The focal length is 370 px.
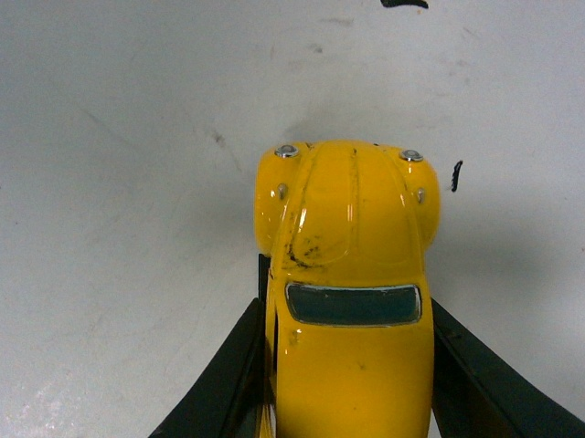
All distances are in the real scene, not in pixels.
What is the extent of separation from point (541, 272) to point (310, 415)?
9.9 cm

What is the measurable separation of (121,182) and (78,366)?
0.181 feet

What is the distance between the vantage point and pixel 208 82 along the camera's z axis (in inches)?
4.21

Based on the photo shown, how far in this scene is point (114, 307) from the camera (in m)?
0.10

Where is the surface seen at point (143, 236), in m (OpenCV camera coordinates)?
(-0.044, 0.004, 0.106)

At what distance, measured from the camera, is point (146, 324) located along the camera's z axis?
0.350ft

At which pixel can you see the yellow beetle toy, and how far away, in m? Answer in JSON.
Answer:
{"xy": [347, 274], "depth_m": 0.079}

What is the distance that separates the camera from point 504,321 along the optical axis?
123 millimetres

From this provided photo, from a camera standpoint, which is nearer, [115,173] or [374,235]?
[374,235]

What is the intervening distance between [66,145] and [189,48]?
0.148 feet

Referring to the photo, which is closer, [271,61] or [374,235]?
[374,235]

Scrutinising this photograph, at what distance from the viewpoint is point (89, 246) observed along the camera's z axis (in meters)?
0.10

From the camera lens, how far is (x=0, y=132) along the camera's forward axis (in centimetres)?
10.1

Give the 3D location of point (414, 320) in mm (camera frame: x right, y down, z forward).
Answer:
(25, 20, 76)

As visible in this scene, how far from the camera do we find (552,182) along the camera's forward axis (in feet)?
0.40

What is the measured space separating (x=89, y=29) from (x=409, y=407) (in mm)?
126

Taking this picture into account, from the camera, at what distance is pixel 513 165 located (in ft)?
0.40
